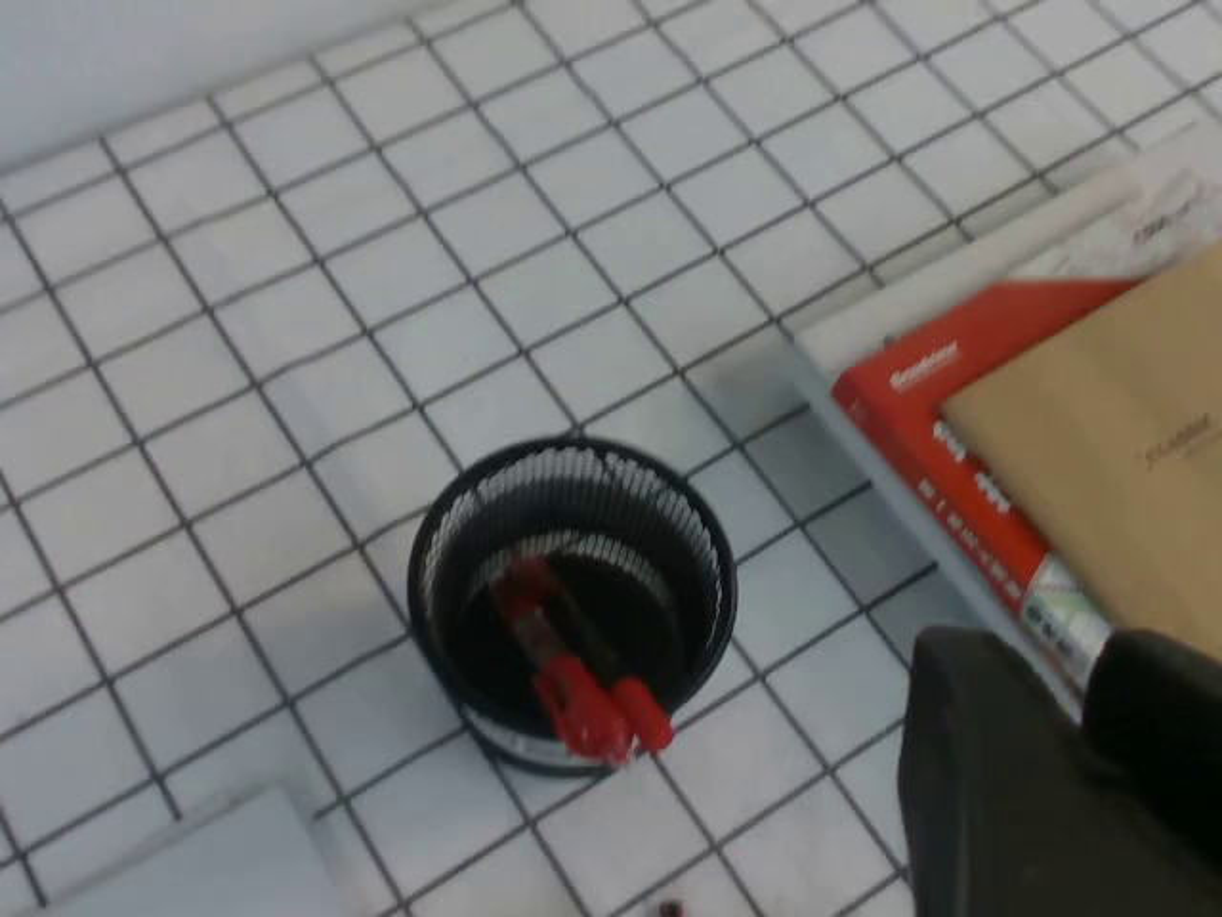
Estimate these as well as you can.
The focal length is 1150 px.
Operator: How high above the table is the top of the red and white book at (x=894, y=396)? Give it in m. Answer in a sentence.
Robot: Its top is 0.050 m up.
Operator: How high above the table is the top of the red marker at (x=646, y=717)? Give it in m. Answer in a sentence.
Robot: It reaches 0.119 m.
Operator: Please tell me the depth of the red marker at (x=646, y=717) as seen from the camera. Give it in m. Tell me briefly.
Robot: About 0.283 m.
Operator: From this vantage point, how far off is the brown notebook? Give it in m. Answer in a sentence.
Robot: Its depth is about 0.390 m.
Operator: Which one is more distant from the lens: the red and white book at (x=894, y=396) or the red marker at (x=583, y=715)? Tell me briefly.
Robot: the red and white book
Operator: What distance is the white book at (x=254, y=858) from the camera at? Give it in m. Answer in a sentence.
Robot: It's 0.376 m away.
